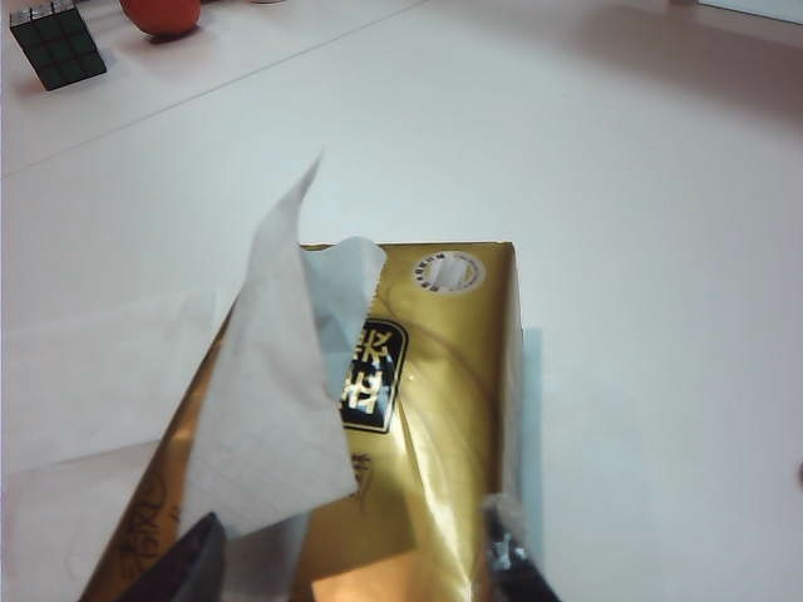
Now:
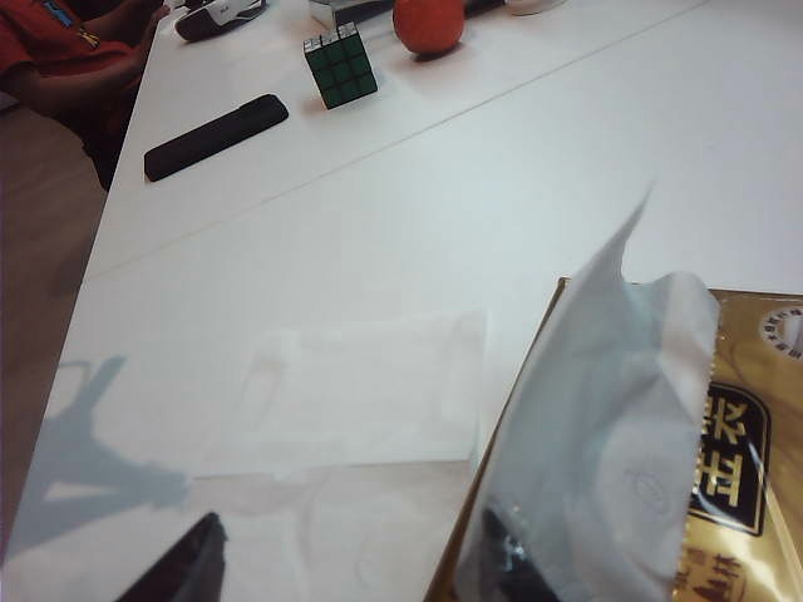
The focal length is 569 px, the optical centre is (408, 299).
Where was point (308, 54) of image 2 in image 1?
[14, 28]
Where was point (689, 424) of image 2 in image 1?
[347, 353]
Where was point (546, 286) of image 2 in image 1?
hidden
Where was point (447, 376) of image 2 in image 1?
[171, 357]
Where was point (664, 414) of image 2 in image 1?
[326, 349]
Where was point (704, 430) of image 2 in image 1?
[355, 356]
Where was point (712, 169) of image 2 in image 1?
[418, 151]
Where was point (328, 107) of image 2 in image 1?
[47, 88]
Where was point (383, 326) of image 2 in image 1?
[103, 315]
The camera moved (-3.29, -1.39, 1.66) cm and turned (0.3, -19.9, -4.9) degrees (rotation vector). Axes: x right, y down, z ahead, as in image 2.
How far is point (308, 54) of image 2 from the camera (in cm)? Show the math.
Same point in image 1: (14, 28)
Lens distortion: small
Without the rotation = (14, 28) rotated by (-0.3, 19.9, 4.9) degrees = (278, 50)
Shift in x = 278 - 308 = -30 px
Pixels from centre = 278 - 408 = -130 px
Depth = (focal length × move right - pixels from centre × move ahead) / shift = (569 × (-3.29) - (-130) × 1.66) / (-30) = (-1872.01 - (-215.8)) / (-30) = -1656.21 / (-30) = 55.2 cm
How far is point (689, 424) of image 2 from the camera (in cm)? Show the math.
Same point in image 1: (347, 353)
Lens distortion: small
Without the rotation = (347, 353) rotated by (-0.3, 19.9, 4.9) degrees = (543, 360)
Shift in x = 543 - 689 = -146 px
Pixels from centre = 543 - 408 = 135 px
Depth = (focal length × move right - pixels from centre × move ahead) / shift = (569 × (-3.29) - 135 × 1.66) / (-146) = (-1872.01 - 224.1) / (-146) = -2096.11 / (-146) = 14.4 cm
